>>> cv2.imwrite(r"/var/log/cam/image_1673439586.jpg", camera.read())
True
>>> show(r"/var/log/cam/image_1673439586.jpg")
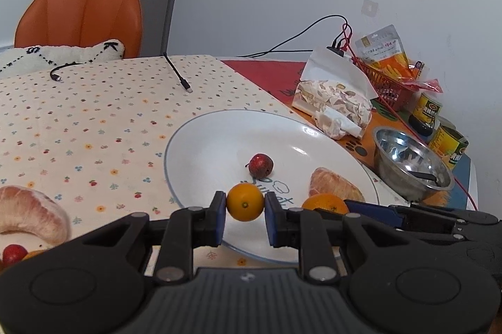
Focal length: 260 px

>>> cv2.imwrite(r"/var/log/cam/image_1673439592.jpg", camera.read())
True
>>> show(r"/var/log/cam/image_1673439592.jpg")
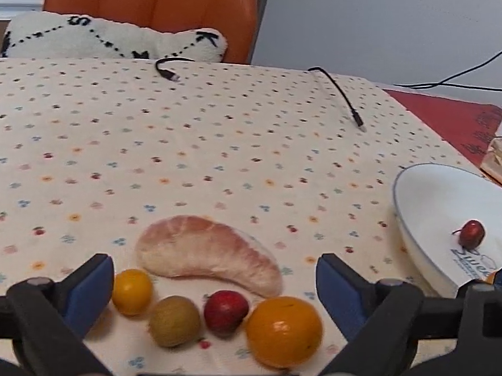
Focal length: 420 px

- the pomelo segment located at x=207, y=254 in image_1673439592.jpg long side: 0.085 m
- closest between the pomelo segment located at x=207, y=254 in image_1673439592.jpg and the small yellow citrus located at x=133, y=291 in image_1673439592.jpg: the small yellow citrus
